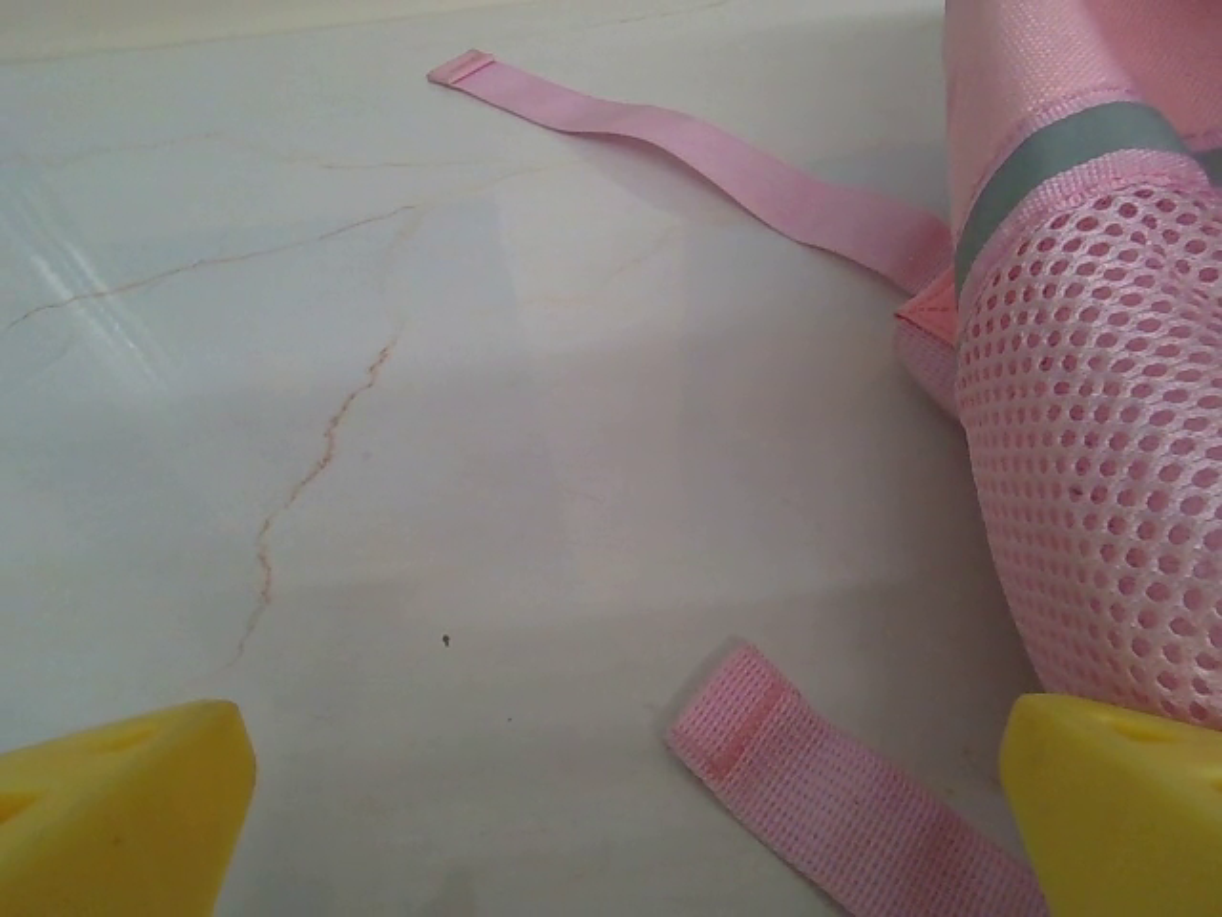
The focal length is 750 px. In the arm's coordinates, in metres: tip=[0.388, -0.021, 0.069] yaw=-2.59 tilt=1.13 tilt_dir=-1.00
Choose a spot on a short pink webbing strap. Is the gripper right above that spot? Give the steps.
Short pink webbing strap: at (842, 812)
Going straight down, the gripper lands at: (640, 839)
Offset right in the picture: about 0.037 m
Offset up in the picture: about 0.003 m
Picture right, in the arm's axes = (cos(yaw), sin(yaw)) = (cos(-2.59), sin(-2.59)) = (-0.852, -0.524)
Picture up, in the arm's axes = (-sin(yaw), cos(yaw)) = (0.524, -0.852)
Move = offset right * picture right + offset up * picture up = 0.037 * (-0.852, -0.524) + 0.003 * (0.524, -0.852) = (-0.030, -0.022) m
New position = tip + move = (0.388, -0.021) + (-0.030, -0.022) = (0.358, -0.043) m
Length of the move = sqrt((-0.030)^2 + (-0.022)^2) = 0.037 m
Lined up (within 0.02 m)? 0.037 >= 0.02, so no
